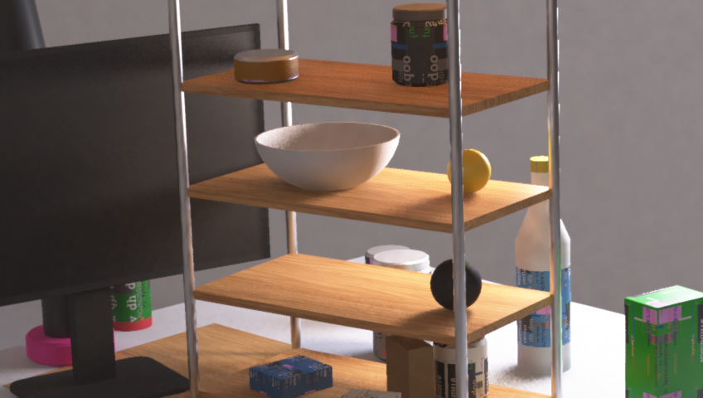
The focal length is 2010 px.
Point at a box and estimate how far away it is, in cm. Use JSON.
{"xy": [291, 377], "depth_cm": 270.4}
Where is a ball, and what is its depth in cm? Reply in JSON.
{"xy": [473, 171], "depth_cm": 256.9}
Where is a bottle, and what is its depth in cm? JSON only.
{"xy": [538, 280], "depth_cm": 278.3}
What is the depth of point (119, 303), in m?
3.08
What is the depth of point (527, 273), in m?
2.79
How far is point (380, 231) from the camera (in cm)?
627.5
